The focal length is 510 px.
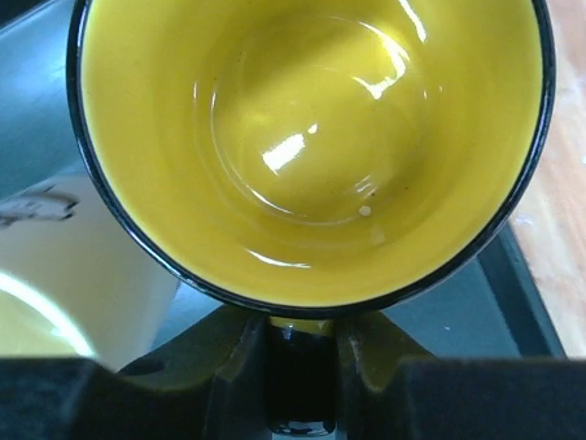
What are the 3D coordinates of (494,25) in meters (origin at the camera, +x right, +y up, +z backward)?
(0.042, 0.040, -0.101)

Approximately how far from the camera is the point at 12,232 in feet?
0.472

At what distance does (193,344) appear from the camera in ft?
0.285

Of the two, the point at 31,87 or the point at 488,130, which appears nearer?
the point at 488,130

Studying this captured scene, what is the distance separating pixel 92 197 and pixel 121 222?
0.097 metres

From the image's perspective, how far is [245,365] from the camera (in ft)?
0.249

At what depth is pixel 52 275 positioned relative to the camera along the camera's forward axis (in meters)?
0.137

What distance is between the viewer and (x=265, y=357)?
80mm

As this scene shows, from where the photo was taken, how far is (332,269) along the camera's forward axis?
0.372 ft

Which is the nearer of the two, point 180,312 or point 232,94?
point 232,94

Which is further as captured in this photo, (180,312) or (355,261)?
(180,312)

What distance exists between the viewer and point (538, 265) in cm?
23.2

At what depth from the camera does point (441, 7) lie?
0.110m

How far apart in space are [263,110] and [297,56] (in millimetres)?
17

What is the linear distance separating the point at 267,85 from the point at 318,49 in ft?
0.054

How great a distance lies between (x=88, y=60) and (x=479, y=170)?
8.2 centimetres

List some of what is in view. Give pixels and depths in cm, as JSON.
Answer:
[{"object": "yellow cup", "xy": [305, 95], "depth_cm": 13.5}]

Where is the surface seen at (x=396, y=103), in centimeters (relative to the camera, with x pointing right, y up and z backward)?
(2.8, 3.1, -13.4)
